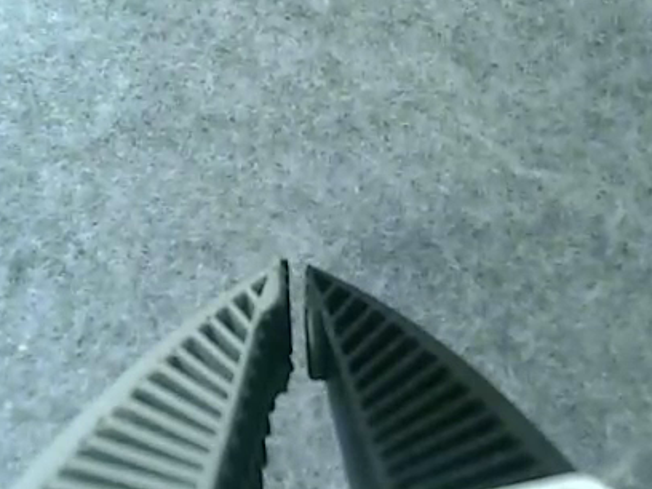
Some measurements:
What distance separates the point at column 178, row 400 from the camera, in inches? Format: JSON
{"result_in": 3.9}

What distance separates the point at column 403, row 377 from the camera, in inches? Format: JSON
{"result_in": 4.0}

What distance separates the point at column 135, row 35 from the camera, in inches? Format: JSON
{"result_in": 7.4}

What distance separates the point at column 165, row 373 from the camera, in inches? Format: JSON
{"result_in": 4.1}

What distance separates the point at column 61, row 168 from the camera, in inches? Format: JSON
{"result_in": 7.2}

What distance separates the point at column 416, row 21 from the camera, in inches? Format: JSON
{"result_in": 7.4}

